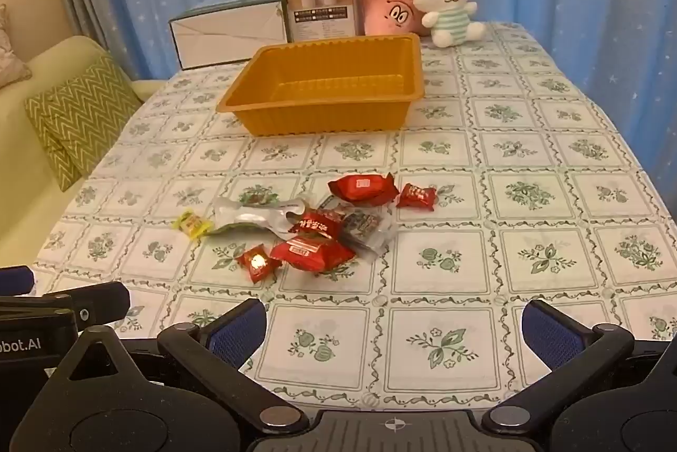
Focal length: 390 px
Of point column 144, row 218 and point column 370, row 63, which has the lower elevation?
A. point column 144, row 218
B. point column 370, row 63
A
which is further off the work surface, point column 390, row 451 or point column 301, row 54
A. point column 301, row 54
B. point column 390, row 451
B
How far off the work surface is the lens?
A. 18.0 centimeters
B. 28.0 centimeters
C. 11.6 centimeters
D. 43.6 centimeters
B
